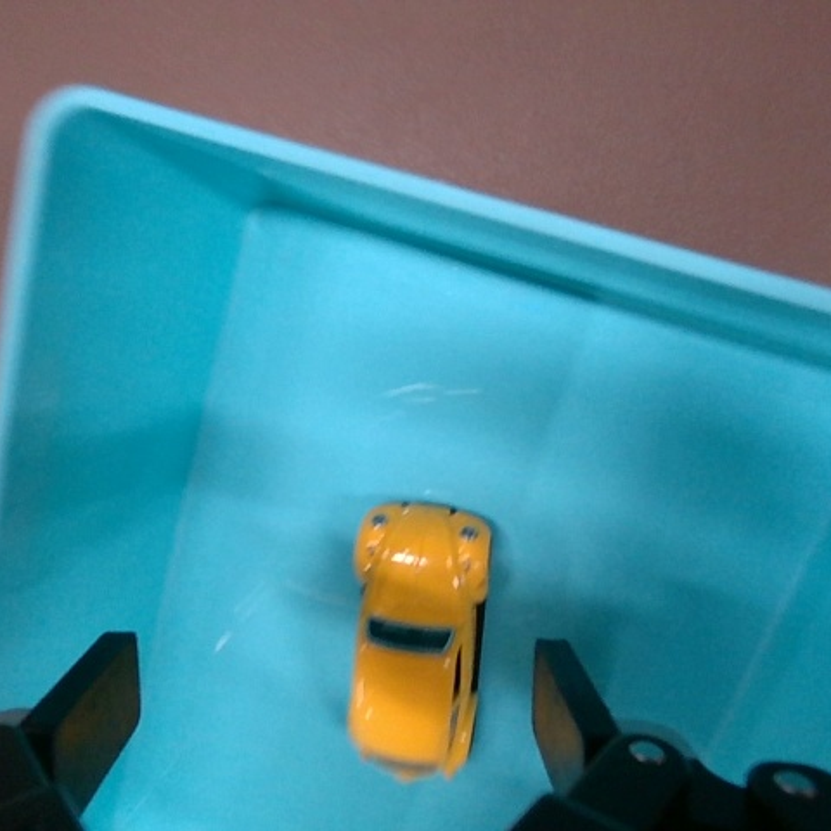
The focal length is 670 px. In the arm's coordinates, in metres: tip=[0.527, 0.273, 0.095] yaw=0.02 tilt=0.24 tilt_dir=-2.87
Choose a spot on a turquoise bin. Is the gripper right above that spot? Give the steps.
Turquoise bin: pixel (264, 338)
Going straight down, the gripper lands at: (393, 578)
Gap right in the picture ≈ -0.054 m
Gap up in the picture ≈ 0.081 m
Picture right, in the arm's axes = (cos(yaw), sin(yaw)) = (cos(0.02), sin(0.02)) = (1.000, 0.020)
Picture up, in the arm's axes = (-sin(yaw), cos(yaw)) = (-0.020, 1.000)
Move = gap right × picture right + gap up × picture up = -0.054 × (1.000, 0.020) + 0.081 × (-0.020, 1.000) = (-0.056, 0.080) m
Goal = tip + move = (0.527, 0.273) + (-0.056, 0.080) = (0.471, 0.353) m
Distance to move = √((-0.056)² + 0.080²) = 0.098 m
Lined up (within 0.02 m)? 0.098 ≥ 0.02, so no
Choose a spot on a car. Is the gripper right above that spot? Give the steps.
Car: pixel (421, 554)
Going straight down, the gripper lands at: (393, 578)
Gap right in the picture ≈ 0.008 m
Gap up in the picture ≈ 0.008 m
Picture right, in the arm's axes = (cos(yaw), sin(yaw)) = (cos(0.02), sin(0.02)) = (1.000, 0.020)
Picture up, in the arm's axes = (-sin(yaw), cos(yaw)) = (-0.020, 1.000)
Move = gap right × picture right + gap up × picture up = 0.008 × (1.000, 0.020) + 0.008 × (-0.020, 1.000) = (0.008, 0.008) m
Goal = tip + move = (0.527, 0.273) + (0.008, 0.008) = (0.535, 0.281) m
Distance to move = √(0.008² + 0.008²) = 0.011 m
Lined up (within 0.02 m)? 0.011 < 0.02, so yes
